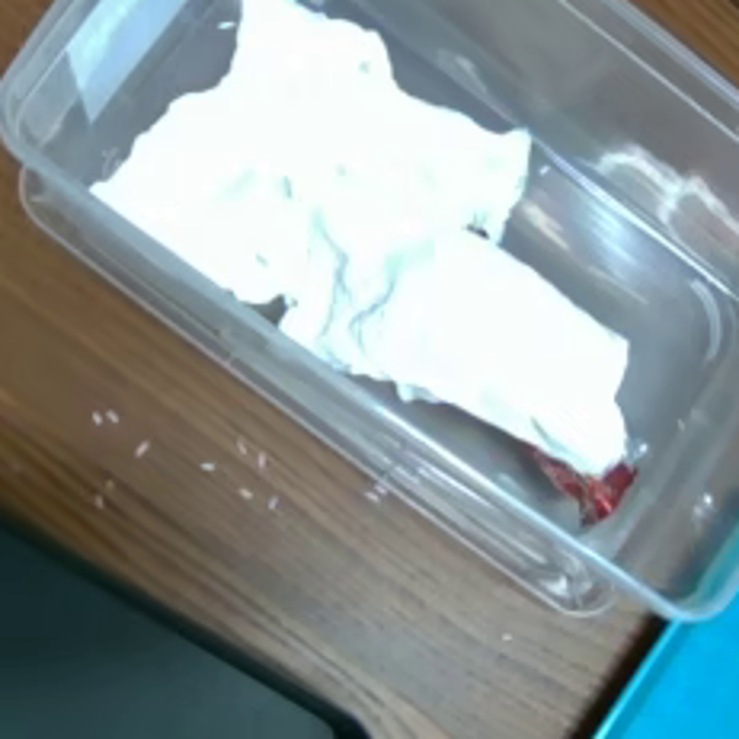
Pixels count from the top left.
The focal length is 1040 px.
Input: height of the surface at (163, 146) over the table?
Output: It's 1.9 cm up.
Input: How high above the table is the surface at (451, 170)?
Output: It's 2.4 cm up.
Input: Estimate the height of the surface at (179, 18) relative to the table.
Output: It's 1.9 cm up.
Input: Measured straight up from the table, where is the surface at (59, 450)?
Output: Its height is 0.0 cm.
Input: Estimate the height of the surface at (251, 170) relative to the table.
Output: It's 1.7 cm up.
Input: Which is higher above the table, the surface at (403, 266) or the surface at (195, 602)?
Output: It's the surface at (403, 266).
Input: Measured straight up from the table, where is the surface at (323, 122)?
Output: Its height is 2.0 cm.
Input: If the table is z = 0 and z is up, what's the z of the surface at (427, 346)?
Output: Its height is 5.2 cm.
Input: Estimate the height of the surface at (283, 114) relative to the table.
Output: It's 1.8 cm up.
